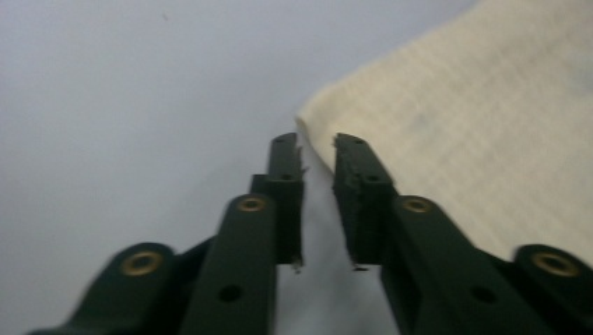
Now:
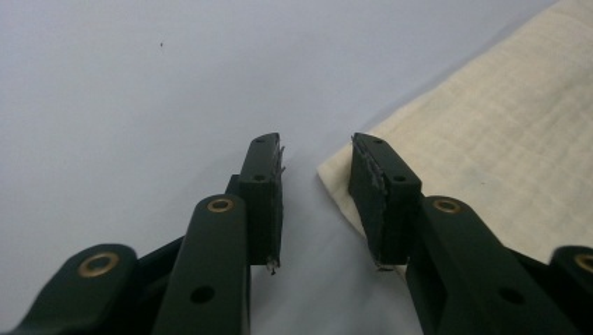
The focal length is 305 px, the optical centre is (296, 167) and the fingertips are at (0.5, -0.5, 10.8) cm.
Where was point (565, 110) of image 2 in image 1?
[501, 73]
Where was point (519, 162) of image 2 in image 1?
[459, 112]
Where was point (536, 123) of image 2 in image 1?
[476, 81]
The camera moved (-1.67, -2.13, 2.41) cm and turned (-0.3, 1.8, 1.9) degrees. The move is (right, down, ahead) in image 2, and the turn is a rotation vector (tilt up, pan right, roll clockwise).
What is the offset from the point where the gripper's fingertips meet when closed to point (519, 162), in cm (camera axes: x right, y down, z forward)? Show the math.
Match in image 1: (459, 112)
Lens distortion: small
Without the rotation = (459, 112) rotated by (0.3, -1.8, -1.9) degrees = (445, 106)
Disparity in x = 445 - 519 = -74 px
Pixels from centre = 445 - 296 = 149 px
Depth = (focal length * move right - pixels from centre * move ahead) / disparity = (305 * (-1.67) - 149 * 2.41) / (-74) = (-509.35 - 359.09) / (-74) = -868.44 / (-74) = 11.7 cm
Right of the camera = (x - centre x) * depth / focal length = (519 - 296) * 11.7 / 305 = 8.6 cm
Down from the camera = (y - centre y) * depth / focal length = (162 - 167) * 11.7 / 305 = -0.2 cm
From the fingertips = (right, down, depth) - fingertips = (8.6, -0.2, 11.7) - (0.5, -0.5, 10.8) = (8.1, 0.3, 0.9) cm
Between the fingers? no
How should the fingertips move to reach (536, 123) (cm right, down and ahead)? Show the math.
Match in image 1: (476, 81)
Lens distortion: small
Without the rotation = (476, 81) rotated by (0.3, -1.8, -1.9) degrees = (461, 75)
Disparity in x = 461 - 536 = -75 px
Pixels from centre = 461 - 296 = 165 px
Depth = (focal length * move right - pixels from centre * move ahead) / disparity = (305 * (-1.67) - 165 * 2.41) / (-75) = (-509.35 - 397.65) / (-75) = -907 / (-75) = 12.1 cm
Right of the camera = (x - centre x) * depth / focal length = (536 - 296) * 12.1 / 305 = 9.5 cm
Down from the camera = (y - centre y) * depth / focal length = (123 - 167) * 12.1 / 305 = -1.7 cm
From the fingertips = (right, down, depth) - fingertips = (9.5, -1.7, 12.1) - (0.5, -0.5, 10.8) = (9.0, -1.2, 1.3) cm
Between the fingers? no
